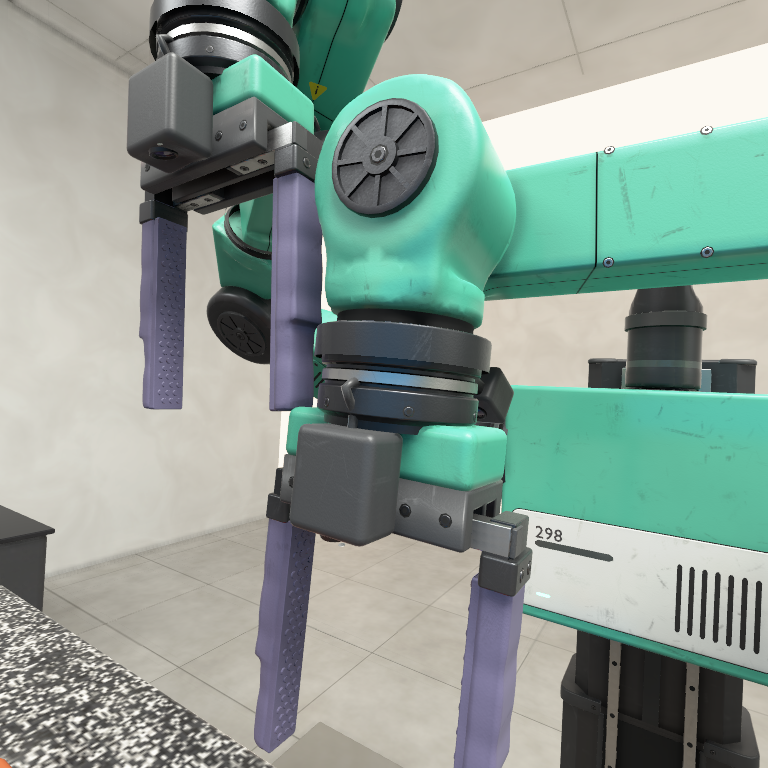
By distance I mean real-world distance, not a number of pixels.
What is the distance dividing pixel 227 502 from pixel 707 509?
398.4 cm

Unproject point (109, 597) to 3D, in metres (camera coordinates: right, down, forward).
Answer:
(-1.529, 1.189, 2.583)

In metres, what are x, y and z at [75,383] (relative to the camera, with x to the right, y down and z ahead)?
(-1.919, -0.003, 2.884)

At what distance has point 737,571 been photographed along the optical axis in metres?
0.34

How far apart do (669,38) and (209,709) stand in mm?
3926

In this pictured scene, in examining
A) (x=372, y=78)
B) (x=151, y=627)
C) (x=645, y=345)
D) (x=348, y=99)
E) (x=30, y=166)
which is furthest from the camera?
(x=372, y=78)

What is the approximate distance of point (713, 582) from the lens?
34.7cm

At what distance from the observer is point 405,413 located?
0.15m

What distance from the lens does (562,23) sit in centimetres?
249.2

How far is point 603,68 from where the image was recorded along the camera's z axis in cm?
281.2

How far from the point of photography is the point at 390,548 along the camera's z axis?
3.62m

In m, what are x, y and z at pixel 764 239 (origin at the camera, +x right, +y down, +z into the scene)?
(0.137, -0.052, 0.167)

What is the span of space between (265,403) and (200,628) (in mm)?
2185

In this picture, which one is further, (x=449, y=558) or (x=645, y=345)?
(x=449, y=558)

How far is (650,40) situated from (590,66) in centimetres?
32.4

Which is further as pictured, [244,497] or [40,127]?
[244,497]

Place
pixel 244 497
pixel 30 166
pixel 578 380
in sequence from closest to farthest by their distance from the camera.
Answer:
pixel 30 166, pixel 244 497, pixel 578 380

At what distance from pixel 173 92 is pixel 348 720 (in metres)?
2.06

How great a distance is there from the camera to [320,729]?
65.11 inches

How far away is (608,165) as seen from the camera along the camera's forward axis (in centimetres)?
19.2

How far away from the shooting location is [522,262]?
8.10 inches

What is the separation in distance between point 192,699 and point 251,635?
1.594 ft

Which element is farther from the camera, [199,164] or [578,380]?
[578,380]
